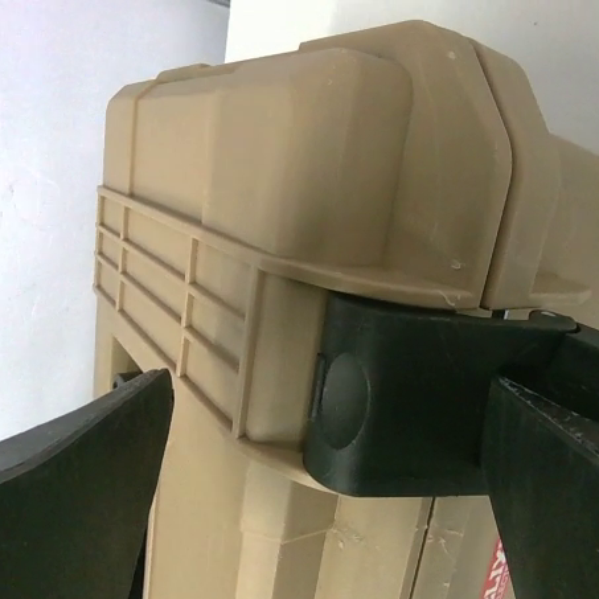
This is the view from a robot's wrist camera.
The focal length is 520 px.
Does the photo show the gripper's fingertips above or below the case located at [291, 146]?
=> below
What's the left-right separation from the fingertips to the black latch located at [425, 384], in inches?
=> right by 1.0in
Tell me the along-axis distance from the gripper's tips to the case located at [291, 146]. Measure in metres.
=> 0.035m
